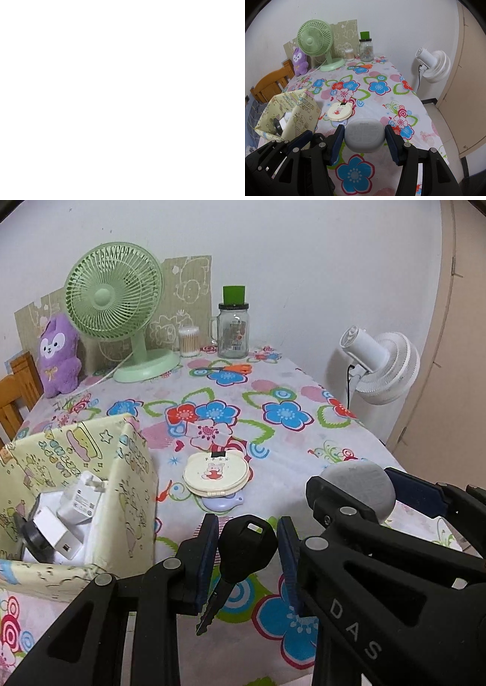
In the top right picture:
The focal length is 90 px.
**Camera distance of the grey earbud case near (x=364, y=133)?**
10.6 cm

**Not the length, the width: how wide is the grey earbud case near (x=364, y=133)?**
5.0 cm

